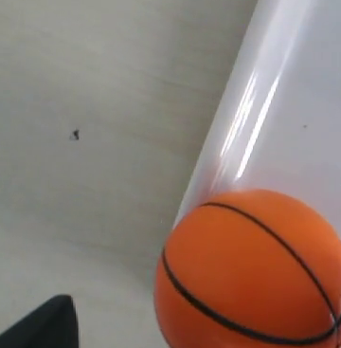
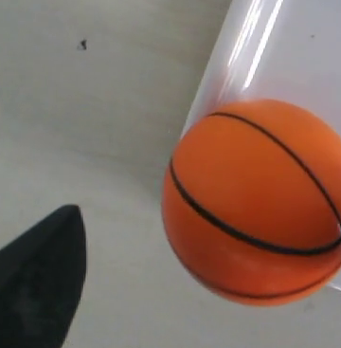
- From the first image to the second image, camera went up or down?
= down
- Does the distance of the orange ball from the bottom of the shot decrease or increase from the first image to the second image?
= increase
